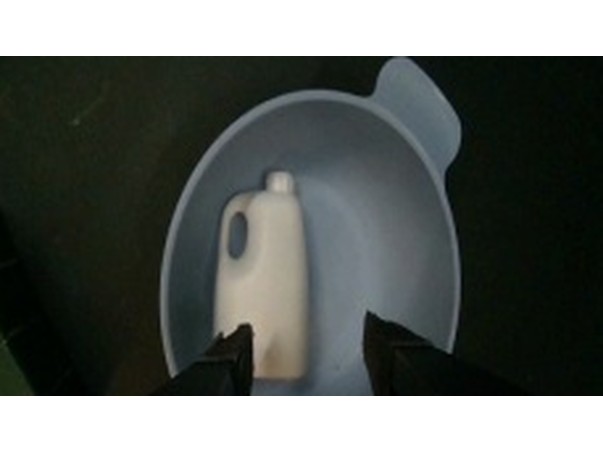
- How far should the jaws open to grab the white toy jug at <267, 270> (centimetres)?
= 4.0
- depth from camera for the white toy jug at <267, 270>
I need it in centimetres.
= 18.0
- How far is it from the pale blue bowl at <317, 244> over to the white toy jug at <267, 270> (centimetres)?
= 3.6
